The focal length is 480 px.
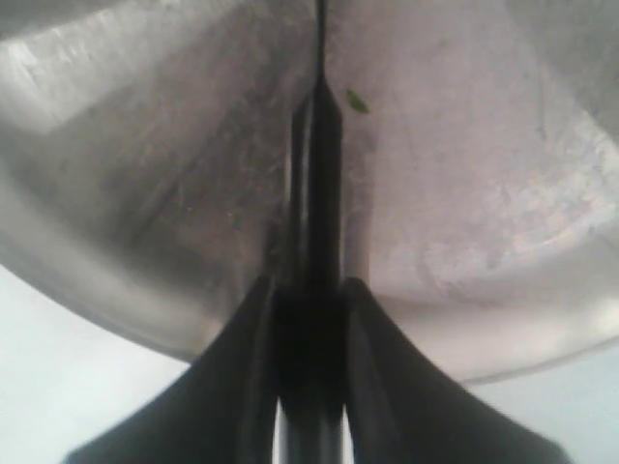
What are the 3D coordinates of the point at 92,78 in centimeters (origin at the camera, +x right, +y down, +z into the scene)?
(-4.9, -3.1, 11.0)

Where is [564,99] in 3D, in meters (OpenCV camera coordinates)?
(0.060, -0.027, 0.113)

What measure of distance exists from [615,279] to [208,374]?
11.1cm

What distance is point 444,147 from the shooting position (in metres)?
0.116

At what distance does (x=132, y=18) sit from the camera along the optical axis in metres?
0.105

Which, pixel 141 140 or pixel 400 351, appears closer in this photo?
pixel 400 351

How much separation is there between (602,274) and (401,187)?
0.060 meters

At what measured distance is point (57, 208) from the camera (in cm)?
12.0

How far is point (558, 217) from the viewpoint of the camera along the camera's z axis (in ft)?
0.404

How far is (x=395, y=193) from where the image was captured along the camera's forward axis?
12.0cm

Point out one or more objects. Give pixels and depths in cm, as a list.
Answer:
- knife [320, 242]: 11.5 cm
- steel plate [502, 223]: 12.4 cm

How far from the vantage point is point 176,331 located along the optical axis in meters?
0.132

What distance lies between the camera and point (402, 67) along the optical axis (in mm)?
110

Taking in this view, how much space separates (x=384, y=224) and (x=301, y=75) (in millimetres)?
43

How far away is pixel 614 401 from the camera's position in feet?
0.471

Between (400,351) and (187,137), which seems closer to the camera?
(400,351)

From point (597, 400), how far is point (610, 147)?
0.078 meters

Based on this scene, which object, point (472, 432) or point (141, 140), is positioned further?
point (141, 140)
